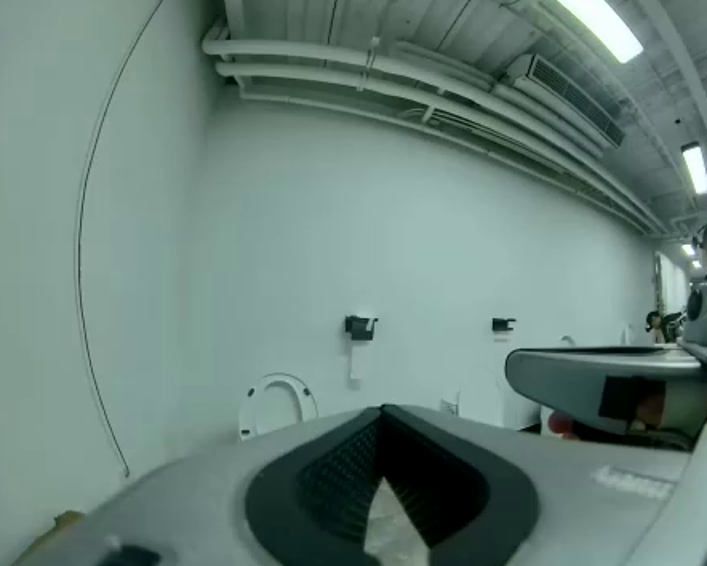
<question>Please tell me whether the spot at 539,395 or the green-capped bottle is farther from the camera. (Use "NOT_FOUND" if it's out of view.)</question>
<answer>NOT_FOUND</answer>
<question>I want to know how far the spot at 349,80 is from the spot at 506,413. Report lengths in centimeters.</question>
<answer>259 centimetres</answer>
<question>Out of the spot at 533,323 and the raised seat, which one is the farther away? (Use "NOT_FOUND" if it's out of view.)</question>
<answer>the spot at 533,323</answer>
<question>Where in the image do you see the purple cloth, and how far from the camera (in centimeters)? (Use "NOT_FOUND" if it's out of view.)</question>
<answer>NOT_FOUND</answer>
